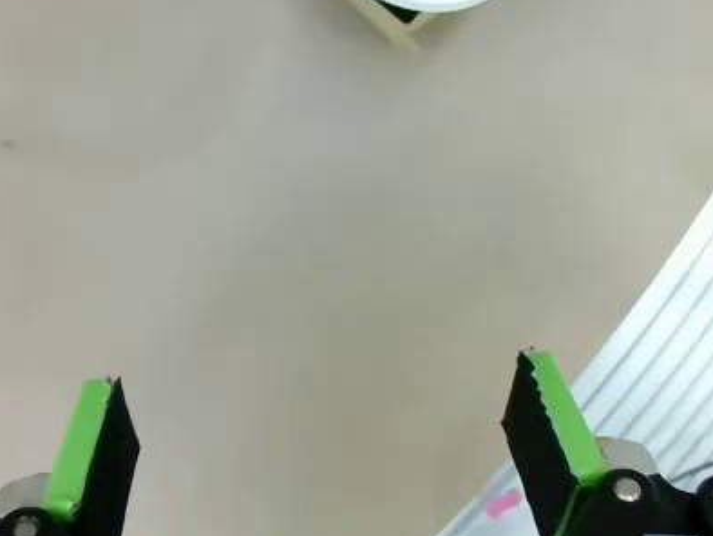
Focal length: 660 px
Query: How far off is the surface at 295,64 from whoever took this picture? (Unit: cm) Tell me briefly.
Result: Approximately 41.2 cm.
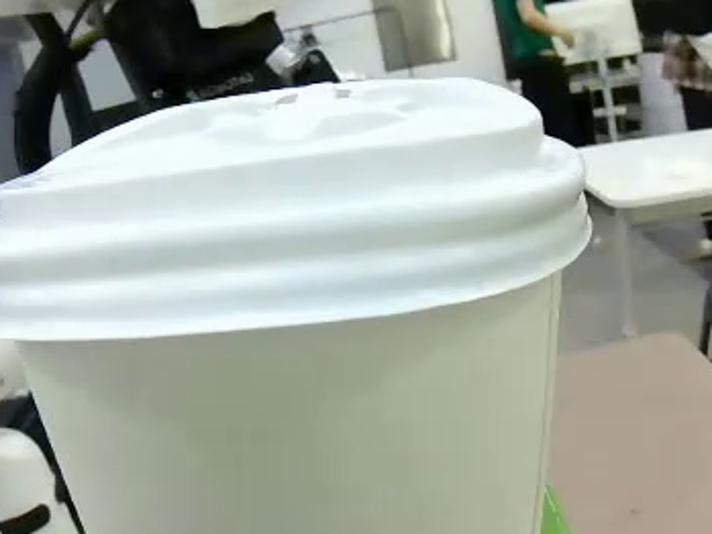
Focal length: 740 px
Query: How far off is the surface at 147,25 from whoever took this picture? (Unit: cm) Tell me briefly.
Result: Approximately 33.7 cm.
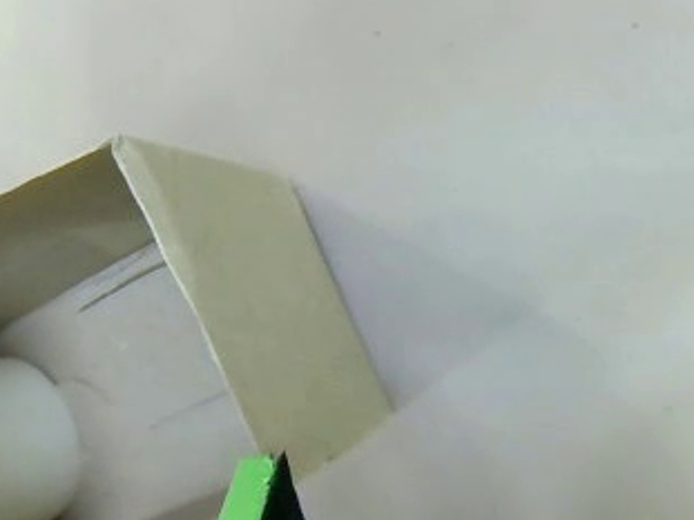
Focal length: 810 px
Query: How far off is the surface at 396,146 from whoever took this picture? (Unit: cm) Tell me briefly.
Result: Approximately 24.9 cm.
